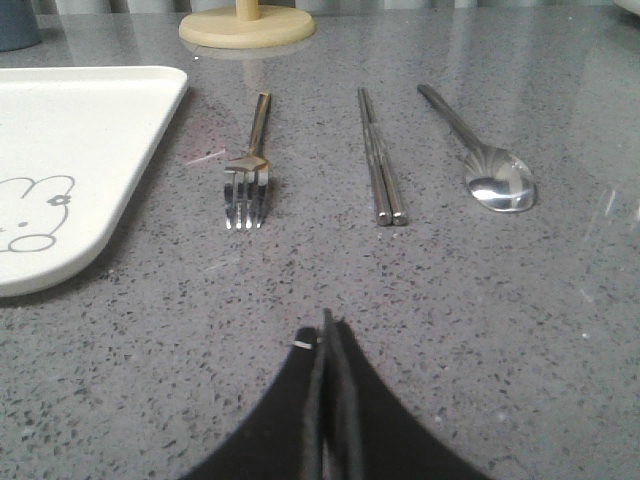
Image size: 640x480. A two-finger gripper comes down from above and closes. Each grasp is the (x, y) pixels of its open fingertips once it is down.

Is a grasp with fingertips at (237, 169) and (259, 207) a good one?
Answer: No

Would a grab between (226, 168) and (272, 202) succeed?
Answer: No

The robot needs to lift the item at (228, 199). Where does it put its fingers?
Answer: [[206, 188], [288, 186]]

